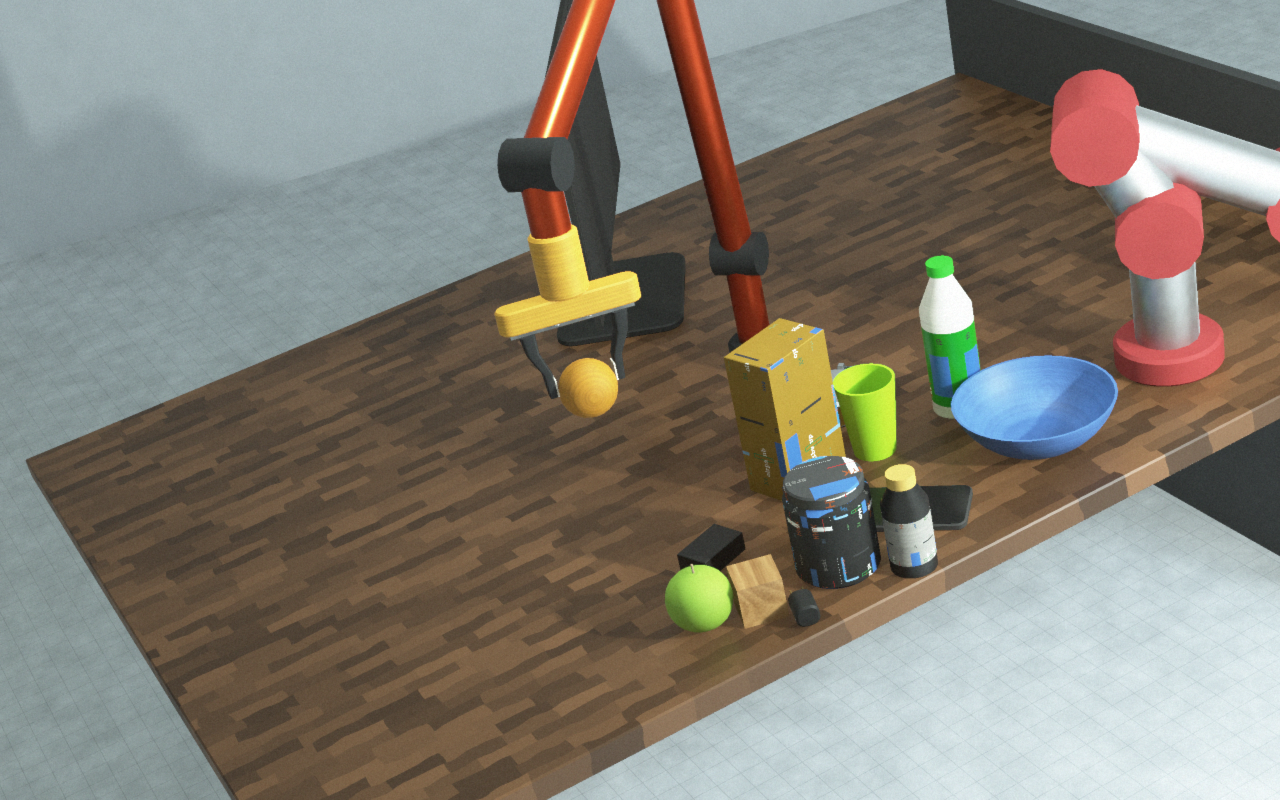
Along its longest axis, the jar measures 0.14 metres.
Measured across, the cup comes to 0.06 metres.
A ruler laid along the bottle at pixel <907, 524> would read about 0.12 metres.
Along the camera's viewing axis, the cup is 2.25 metres out.
Measured across, the bottle at pixel <907, 524> comes to 0.05 metres.
Measured end to end, the cup is approximately 0.11 metres.
Taking depth into account, the cup at pixel <868, 409> and the block at pixel <758, 591> are 0.30 metres apart.
